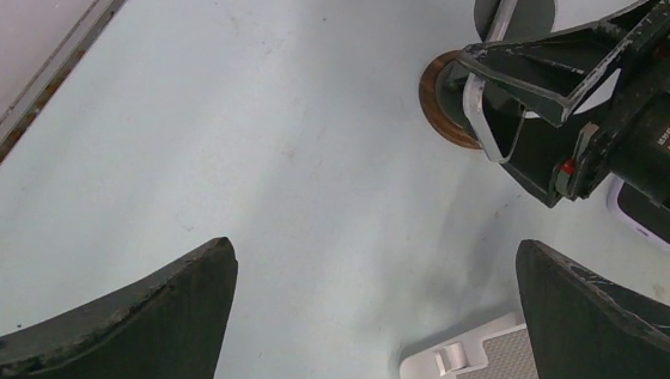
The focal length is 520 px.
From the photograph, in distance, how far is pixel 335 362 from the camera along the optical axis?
36.0 centimetres

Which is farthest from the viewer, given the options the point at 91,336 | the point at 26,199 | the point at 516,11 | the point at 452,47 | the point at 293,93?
the point at 452,47

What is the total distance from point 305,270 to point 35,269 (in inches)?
6.96

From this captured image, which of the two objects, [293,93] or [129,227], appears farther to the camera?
[293,93]

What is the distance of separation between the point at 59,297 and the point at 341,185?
0.673 ft

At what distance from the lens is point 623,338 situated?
7.9 cm

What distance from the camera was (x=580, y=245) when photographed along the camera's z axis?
41.4 cm

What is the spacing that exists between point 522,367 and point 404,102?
231 millimetres

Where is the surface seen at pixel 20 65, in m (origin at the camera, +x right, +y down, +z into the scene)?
(-0.235, -0.094, 0.407)

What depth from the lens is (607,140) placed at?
0.272 metres

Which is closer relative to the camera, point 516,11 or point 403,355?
point 516,11

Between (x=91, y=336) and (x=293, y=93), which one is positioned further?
(x=293, y=93)

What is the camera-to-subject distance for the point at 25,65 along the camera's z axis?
0.412 metres

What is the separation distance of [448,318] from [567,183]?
13.5 centimetres

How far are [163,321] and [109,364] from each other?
1.9cm

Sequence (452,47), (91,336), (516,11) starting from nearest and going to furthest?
(91,336) → (516,11) → (452,47)

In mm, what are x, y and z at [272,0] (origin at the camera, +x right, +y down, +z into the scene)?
(-52, -160, 443)

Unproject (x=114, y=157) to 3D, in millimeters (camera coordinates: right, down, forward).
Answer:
(-157, -23, 383)

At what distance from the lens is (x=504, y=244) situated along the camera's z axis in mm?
404

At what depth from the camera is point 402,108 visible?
1.408 ft

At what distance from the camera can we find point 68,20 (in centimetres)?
43.1

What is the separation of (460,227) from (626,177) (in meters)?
0.138

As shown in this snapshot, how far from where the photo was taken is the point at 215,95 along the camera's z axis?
409mm
